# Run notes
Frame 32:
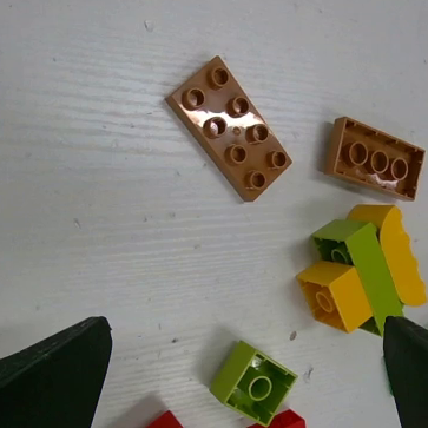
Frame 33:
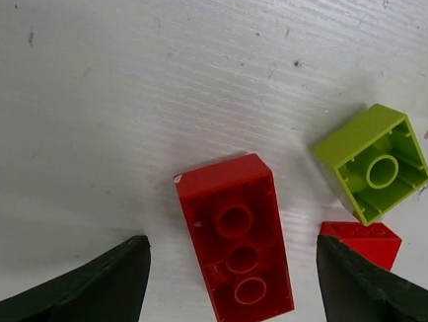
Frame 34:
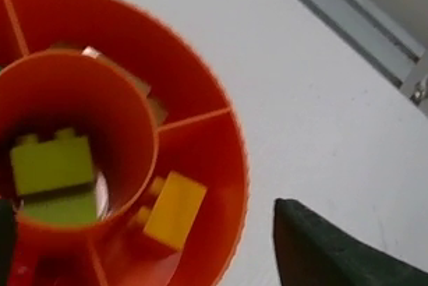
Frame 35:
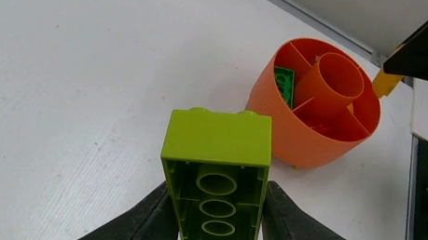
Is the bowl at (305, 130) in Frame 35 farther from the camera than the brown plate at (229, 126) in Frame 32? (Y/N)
Y
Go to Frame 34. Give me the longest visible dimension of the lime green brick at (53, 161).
Roughly 31 millimetres
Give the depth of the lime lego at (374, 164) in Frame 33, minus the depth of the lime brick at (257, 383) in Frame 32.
-96 millimetres
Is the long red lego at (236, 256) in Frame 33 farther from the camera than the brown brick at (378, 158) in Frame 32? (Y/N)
N
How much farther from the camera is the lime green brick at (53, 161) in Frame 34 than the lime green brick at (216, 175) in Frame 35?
100 millimetres
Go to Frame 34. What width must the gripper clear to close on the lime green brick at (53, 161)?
Roughly 20 millimetres
